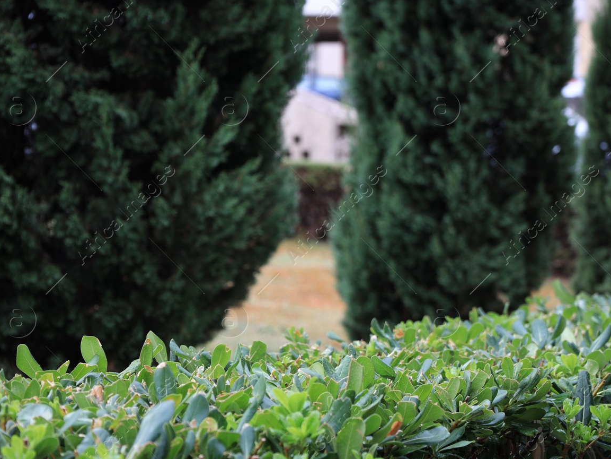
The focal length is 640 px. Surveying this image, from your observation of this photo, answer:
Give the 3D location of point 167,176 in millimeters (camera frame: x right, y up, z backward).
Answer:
(-728, 279, -3436)

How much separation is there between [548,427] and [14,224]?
2548 millimetres

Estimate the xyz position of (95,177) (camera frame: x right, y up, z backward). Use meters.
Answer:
(-1.07, 0.27, -3.32)

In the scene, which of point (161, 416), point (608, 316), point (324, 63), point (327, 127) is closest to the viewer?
point (161, 416)

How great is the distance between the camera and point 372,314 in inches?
220

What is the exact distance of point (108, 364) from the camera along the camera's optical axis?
3659 millimetres

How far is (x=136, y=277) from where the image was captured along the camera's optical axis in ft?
11.2

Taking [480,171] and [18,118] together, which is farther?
[480,171]

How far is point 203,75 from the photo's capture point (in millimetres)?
3512

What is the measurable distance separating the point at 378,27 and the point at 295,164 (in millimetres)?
7743

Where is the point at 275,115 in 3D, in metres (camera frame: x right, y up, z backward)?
(-0.18, 0.68, -3.86)

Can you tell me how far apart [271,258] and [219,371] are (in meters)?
2.40

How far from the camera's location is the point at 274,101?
3797mm

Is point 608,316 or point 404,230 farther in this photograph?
point 404,230

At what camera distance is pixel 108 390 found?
1.58 meters

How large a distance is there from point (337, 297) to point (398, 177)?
433cm

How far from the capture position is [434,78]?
5265mm

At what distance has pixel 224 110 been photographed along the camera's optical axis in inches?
145

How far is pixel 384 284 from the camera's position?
18.4ft

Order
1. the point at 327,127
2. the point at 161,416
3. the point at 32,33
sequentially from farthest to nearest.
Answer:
the point at 327,127, the point at 32,33, the point at 161,416

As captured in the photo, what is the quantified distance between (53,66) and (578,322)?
276cm

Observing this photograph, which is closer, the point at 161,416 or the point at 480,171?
the point at 161,416

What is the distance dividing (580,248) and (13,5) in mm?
5802
